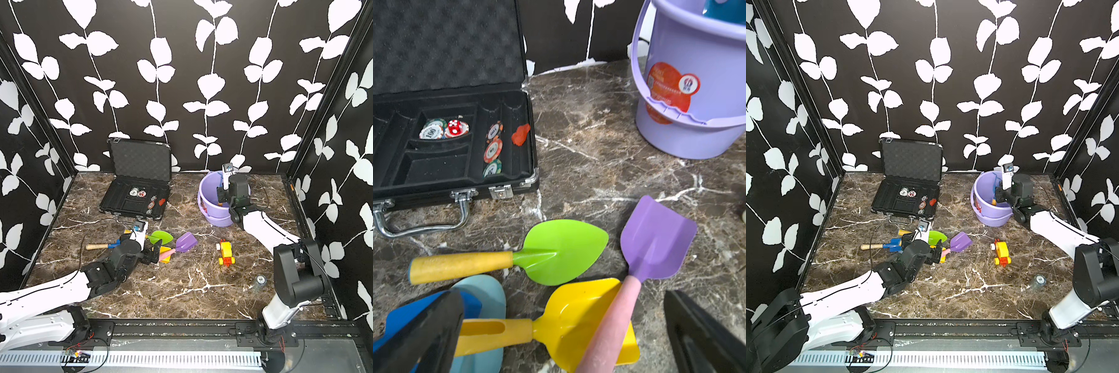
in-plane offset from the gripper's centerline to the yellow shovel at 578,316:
1.8 cm to the right and 12.7 cm down
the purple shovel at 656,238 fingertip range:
20.0 cm
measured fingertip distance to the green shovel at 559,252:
16.1 cm
